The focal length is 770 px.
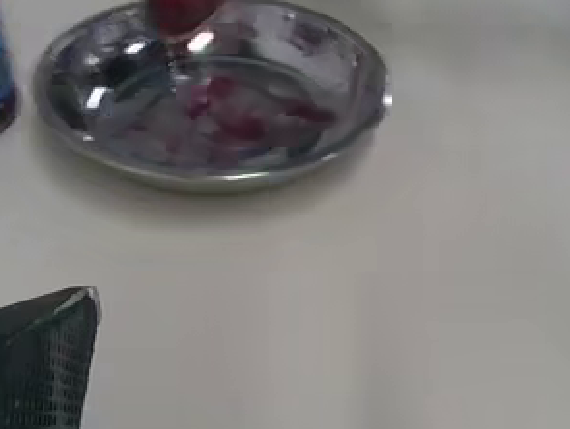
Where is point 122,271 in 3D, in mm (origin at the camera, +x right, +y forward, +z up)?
(-54, 256, -19)

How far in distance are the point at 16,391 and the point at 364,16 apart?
0.35m

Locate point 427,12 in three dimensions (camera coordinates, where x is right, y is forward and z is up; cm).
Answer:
(7.7, 41.1, 10.8)

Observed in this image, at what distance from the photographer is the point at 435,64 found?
368 millimetres

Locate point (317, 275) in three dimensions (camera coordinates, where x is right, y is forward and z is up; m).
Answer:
(0.011, 0.258, -0.021)

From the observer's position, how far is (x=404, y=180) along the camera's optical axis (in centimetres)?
29.9

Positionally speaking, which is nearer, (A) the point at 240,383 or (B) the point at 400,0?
(A) the point at 240,383

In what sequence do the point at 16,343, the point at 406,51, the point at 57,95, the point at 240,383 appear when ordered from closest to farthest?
the point at 16,343 → the point at 240,383 → the point at 57,95 → the point at 406,51

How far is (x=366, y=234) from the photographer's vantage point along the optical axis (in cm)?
27.4

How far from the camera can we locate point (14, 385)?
0.07 m

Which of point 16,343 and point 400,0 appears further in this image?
point 400,0

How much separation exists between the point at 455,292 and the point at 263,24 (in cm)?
16.1

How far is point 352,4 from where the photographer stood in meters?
0.41

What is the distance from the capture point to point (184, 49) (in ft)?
1.15

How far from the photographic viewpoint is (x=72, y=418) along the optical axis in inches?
3.63

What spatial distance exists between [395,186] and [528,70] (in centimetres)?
12.1

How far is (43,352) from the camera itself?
83 mm

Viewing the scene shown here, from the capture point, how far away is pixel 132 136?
310 mm

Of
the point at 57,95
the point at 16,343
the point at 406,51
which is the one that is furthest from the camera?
the point at 406,51

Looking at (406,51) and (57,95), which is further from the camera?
(406,51)

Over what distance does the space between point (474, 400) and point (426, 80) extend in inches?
7.09

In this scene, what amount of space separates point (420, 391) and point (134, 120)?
0.17 meters

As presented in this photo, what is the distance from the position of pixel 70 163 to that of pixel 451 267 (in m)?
0.15
